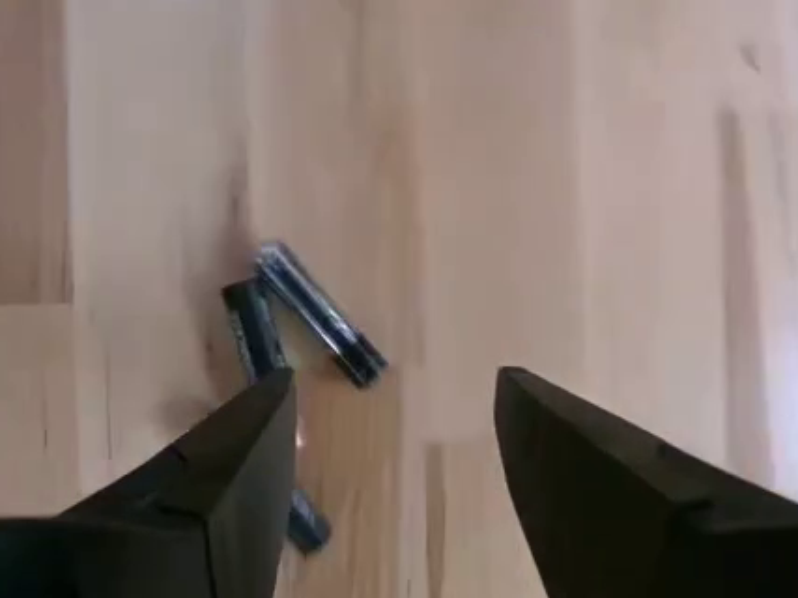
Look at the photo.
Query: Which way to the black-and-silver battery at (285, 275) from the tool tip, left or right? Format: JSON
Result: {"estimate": "left"}
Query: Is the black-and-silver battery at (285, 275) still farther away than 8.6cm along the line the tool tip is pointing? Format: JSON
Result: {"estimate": false}
